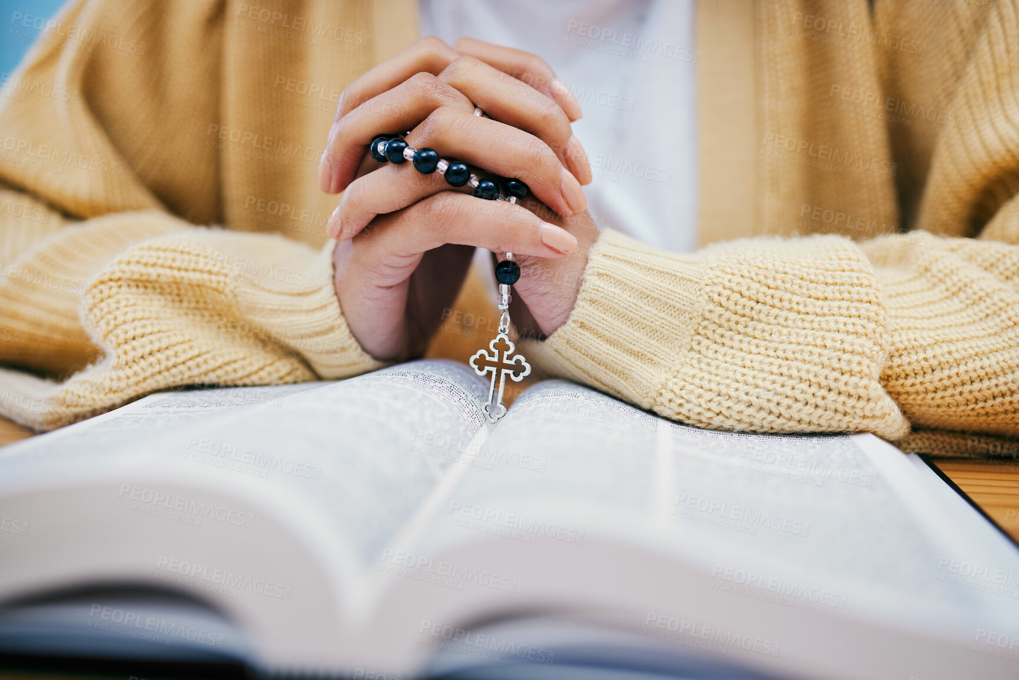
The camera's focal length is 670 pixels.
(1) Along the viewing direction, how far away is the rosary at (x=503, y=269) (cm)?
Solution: Looks like 23.0cm.
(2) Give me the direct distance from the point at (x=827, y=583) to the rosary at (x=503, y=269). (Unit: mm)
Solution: Estimated: 136mm.
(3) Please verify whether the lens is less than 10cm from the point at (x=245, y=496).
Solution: nope
